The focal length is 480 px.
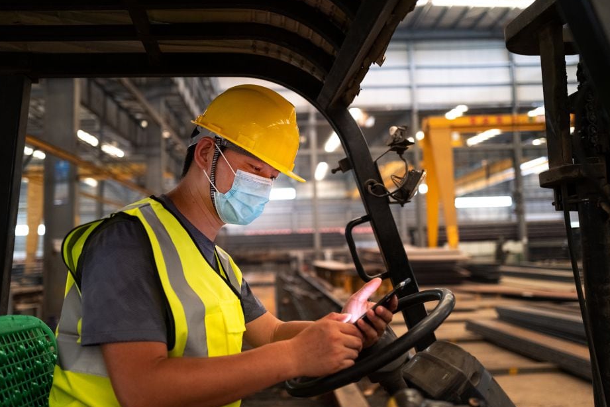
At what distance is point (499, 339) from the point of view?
5.44 meters

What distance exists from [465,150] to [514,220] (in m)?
7.55

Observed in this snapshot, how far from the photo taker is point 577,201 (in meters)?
1.47

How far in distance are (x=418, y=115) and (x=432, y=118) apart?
7419 millimetres

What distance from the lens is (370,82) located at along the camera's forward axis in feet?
59.6

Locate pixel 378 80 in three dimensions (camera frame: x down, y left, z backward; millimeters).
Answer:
(-4578, -2726, -18126)

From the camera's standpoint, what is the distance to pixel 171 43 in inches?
67.1

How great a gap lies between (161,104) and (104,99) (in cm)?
159

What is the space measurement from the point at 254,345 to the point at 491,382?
2.99 feet

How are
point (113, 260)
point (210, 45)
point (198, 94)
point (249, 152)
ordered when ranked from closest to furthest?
1. point (113, 260)
2. point (249, 152)
3. point (210, 45)
4. point (198, 94)

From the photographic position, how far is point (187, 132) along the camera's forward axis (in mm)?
16444

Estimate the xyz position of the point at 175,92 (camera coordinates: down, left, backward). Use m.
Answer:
(-2.63, 3.09, -11.33)

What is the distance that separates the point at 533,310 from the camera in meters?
5.73

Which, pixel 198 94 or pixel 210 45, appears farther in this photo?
pixel 198 94

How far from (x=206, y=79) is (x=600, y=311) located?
16.3 meters

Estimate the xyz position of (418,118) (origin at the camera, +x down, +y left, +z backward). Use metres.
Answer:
(-3.23, -4.32, -18.68)

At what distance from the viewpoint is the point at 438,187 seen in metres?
11.8

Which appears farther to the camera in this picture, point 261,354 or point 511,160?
point 511,160

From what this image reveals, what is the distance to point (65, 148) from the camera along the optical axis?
7093 mm

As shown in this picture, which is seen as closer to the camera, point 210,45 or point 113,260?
point 113,260

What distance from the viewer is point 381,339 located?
1.40 metres

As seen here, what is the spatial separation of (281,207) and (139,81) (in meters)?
18.1

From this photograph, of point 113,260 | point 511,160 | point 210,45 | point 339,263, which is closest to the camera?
point 113,260
